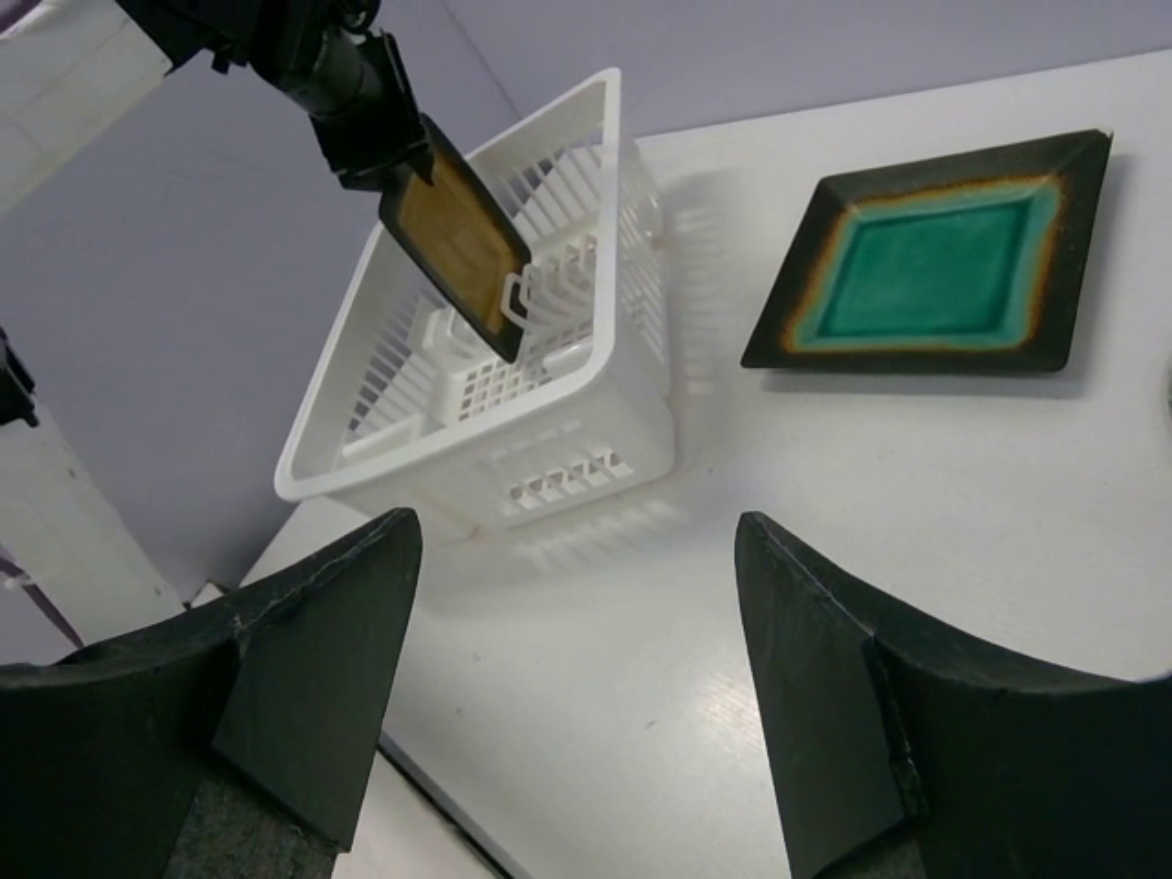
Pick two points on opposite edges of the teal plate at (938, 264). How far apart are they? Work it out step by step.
True size ~ 20.1 cm
Opposite edges: (790, 250), (1086, 250)
Size in pixels = 1086 - 790 = 296 px
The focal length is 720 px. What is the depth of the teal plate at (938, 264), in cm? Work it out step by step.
Distance = focal length * true size / size in pixels = 720 * 20.1 / 296 = 48.9 cm
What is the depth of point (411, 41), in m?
0.867
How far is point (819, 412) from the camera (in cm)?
49.2
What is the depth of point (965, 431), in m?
0.425
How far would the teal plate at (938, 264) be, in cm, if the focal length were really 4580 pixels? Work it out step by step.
Distance = focal length * true size / size in pixels = 4580 * 20.1 / 296 = 311.0 cm
